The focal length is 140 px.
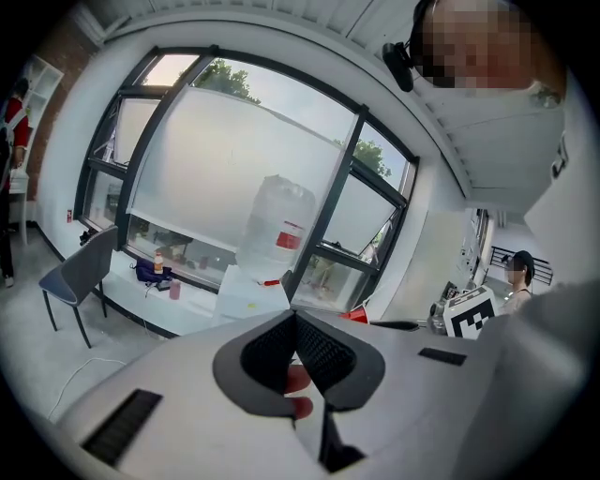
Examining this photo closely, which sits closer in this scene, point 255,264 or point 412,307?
point 255,264

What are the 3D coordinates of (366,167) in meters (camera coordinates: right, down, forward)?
(0.630, -0.685, 1.169)

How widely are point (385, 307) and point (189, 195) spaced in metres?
2.05

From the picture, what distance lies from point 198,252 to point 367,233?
1.68 meters

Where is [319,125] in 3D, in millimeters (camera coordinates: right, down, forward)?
(183, -1043, 1065)

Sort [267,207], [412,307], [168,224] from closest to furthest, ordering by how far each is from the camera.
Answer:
[267,207]
[168,224]
[412,307]

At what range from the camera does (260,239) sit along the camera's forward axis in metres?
0.51

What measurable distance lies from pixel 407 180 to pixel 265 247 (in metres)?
1.91

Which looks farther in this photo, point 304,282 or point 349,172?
point 304,282

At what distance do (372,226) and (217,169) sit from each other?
159.5 cm

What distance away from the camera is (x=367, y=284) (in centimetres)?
151.7

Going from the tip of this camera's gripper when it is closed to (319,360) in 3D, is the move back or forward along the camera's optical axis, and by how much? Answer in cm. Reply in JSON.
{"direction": "back", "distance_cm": 3.7}

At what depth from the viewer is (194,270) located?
3.467 feet

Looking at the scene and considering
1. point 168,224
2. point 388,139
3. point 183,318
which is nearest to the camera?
point 183,318

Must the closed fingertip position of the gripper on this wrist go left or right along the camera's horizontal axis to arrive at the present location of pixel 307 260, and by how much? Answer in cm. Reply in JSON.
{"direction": "right", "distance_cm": 5.8}

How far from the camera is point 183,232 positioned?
95.1cm

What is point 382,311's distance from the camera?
1237 millimetres

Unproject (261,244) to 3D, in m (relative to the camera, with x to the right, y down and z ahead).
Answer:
(-0.140, 0.015, 0.509)

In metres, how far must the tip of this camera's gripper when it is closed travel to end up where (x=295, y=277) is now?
1.09

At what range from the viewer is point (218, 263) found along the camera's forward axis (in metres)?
1.10

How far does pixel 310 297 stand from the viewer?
1441 mm

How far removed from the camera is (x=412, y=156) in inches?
54.22

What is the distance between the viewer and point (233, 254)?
3.679 ft

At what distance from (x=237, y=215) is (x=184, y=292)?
73.9cm

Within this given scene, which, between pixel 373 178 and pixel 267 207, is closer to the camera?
pixel 267 207

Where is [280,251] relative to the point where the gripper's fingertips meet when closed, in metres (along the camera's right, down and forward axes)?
(-0.077, -0.009, 0.422)

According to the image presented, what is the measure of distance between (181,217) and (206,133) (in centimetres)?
70.3
